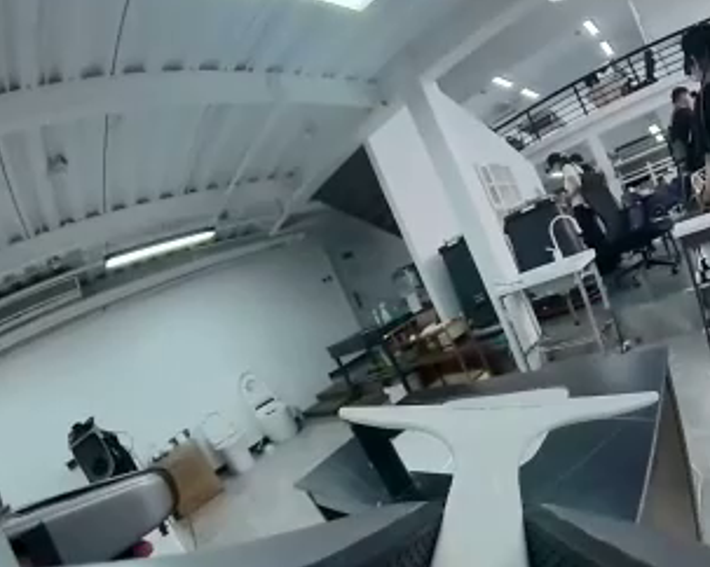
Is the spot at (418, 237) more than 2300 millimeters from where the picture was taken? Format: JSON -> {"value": true}
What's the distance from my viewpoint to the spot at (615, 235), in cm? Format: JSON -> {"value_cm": 254.5}
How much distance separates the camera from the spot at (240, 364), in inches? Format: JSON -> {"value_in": 202.9}
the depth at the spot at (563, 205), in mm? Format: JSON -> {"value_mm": 2693}
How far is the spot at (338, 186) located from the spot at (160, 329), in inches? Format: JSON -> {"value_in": 116.5}
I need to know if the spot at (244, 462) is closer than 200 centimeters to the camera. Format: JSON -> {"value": false}
